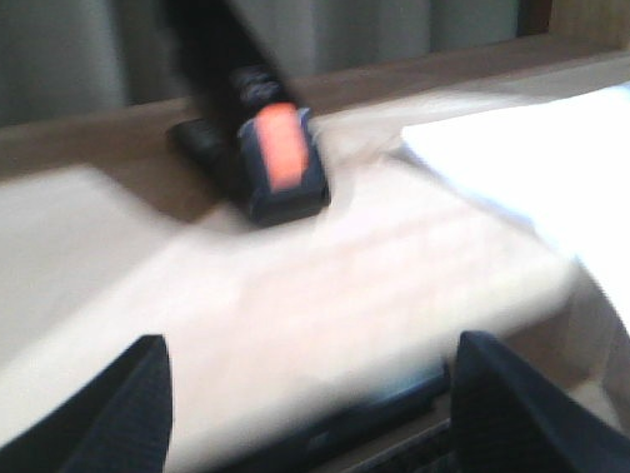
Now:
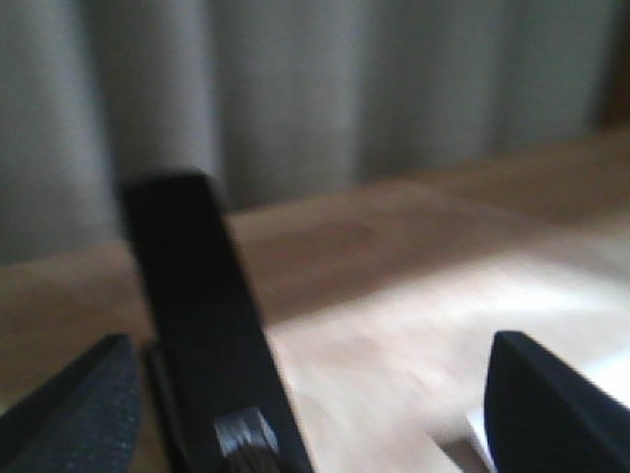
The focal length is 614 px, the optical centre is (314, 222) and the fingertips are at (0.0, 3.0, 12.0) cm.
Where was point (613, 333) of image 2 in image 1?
[506, 112]
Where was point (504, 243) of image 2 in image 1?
[431, 87]
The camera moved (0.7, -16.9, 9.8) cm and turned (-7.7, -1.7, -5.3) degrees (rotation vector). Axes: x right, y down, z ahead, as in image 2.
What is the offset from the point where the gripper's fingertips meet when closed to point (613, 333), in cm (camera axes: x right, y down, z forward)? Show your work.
In image 1: (506, 112)
Lens distortion: small
Corrected for the turn = (506, 112) rotated by (7.7, 1.7, 5.3) degrees = (546, 43)
Shift in y = 43 - 333 = -290 px
Pixels from centre = 43 - 222 = -179 px
Depth = (focal length * move down - pixels from centre * move ahead) / shift = (614 * (-16.9) - (-179) * 9.8) / (-290) = (-10376.6 - (-1754.2)) / (-290) = -8622.4 / (-290) = 29.7 cm
Right of the camera = (x - centre x) * depth / focal length = (613 - 314) * 29.7 / 614 = 14.5 cm
Down from the camera = (y - centre y) * depth / focal length = (333 - 222) * 29.7 / 614 = 5.4 cm
Offset = (right, down, depth) - fingertips = (14.5, 5.4, 29.7) - (0.0, 3.0, 12.0) = (14.5, 2.4, 17.7) cm
Between the fingers? no
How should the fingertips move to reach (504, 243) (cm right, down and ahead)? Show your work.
In image 1: (431, 87)
Lens distortion: small
Corrected for the turn = (431, 87) rotated by (7.7, 1.7, 5.3) degrees = (471, 9)
Shift in y = 9 - 243 = -234 px
Pixels from centre = 9 - 222 = -213 px
Depth = (focal length * move down - pixels from centre * move ahead) / shift = (614 * (-16.9) - (-213) * 9.8) / (-234) = (-10376.6 - (-2087.4)) / (-234) = -8289.2 / (-234) = 35.4 cm
Right of the camera = (x - centre x) * depth / focal length = (504 - 314) * 35.4 / 614 = 11.0 cm
Down from the camera = (y - centre y) * depth / focal length = (243 - 222) * 35.4 / 614 = 1.2 cm
Offset = (right, down, depth) - fingertips = (11.0, 1.2, 35.4) - (0.0, 3.0, 12.0) = (11.0, -1.8, 23.4) cm
Between the fingers? no
